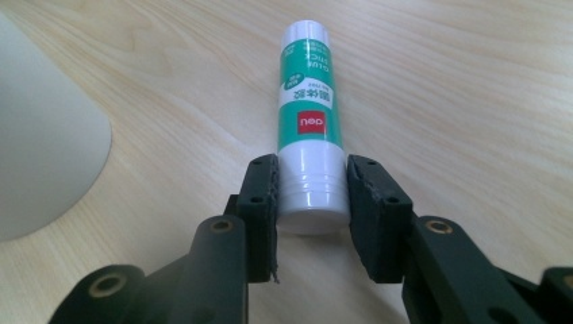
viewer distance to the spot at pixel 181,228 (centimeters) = 12.3
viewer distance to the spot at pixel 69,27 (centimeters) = 21.3
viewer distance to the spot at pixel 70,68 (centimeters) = 18.8
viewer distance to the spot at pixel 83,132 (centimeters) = 13.3
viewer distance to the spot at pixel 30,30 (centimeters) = 21.8
